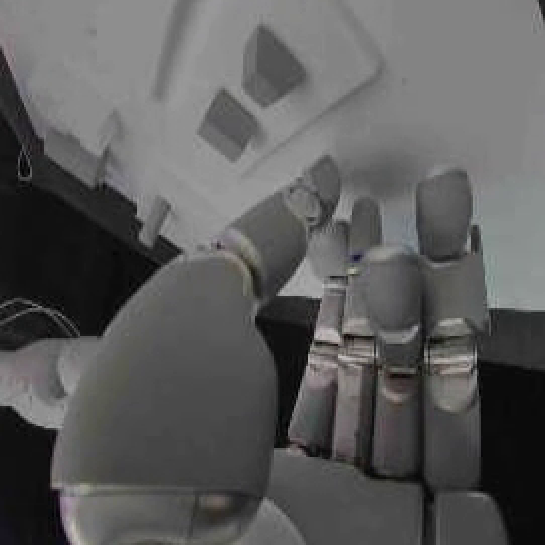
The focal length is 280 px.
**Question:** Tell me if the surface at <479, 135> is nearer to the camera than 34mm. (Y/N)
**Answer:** N

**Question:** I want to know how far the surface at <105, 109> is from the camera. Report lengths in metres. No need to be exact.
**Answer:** roughly 0.16m

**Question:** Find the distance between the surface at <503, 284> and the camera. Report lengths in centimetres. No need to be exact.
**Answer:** roughly 13cm

